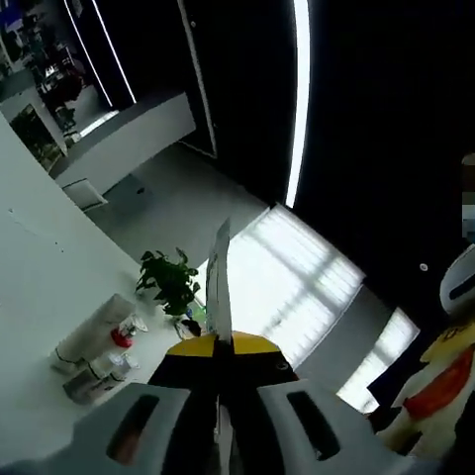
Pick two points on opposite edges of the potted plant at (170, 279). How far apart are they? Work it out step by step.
Actual size ≈ 36.3 cm
Edge pixels: (142, 257), (193, 297)
Size in the image = √((193 − 142)² + (297 − 257)²) = 65 px
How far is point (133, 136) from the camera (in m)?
2.525
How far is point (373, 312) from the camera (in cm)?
208.8
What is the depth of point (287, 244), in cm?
280.6
